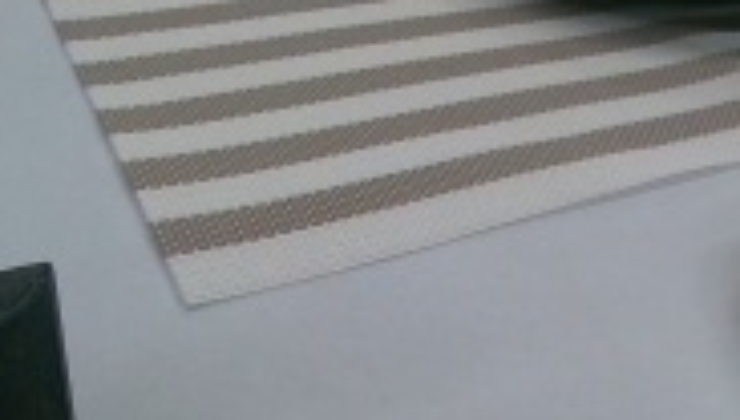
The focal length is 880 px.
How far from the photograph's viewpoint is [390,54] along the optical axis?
0.858 feet

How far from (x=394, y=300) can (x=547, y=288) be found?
0.116 feet

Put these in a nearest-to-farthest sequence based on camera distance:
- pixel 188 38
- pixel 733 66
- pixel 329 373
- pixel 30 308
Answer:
pixel 30 308 → pixel 329 373 → pixel 188 38 → pixel 733 66

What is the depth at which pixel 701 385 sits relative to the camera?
0.178m

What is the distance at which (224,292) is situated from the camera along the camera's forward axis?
18.5 cm

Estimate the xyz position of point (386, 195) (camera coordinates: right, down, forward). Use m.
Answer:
(0.004, -0.003, 0.213)

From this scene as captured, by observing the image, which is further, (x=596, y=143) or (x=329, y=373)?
(x=596, y=143)

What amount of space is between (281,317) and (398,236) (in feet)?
0.119

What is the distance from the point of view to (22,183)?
0.670 ft

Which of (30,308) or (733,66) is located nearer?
(30,308)

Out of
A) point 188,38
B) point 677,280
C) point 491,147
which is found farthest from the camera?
point 188,38

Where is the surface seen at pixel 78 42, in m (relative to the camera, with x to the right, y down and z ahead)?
(-0.080, -0.046, 0.249)

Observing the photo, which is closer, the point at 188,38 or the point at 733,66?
the point at 188,38

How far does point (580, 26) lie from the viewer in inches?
11.29

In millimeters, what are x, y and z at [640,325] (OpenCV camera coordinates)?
(60, 25, 190)

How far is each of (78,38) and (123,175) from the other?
2.40 inches

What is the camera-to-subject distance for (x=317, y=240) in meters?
0.199

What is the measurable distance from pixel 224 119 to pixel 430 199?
0.058 meters

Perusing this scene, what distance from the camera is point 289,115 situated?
0.767ft

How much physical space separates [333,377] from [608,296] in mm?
67

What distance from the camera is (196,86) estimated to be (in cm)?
23.8

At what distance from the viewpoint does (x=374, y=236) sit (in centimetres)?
20.2

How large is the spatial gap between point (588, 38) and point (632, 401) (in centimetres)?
14.4
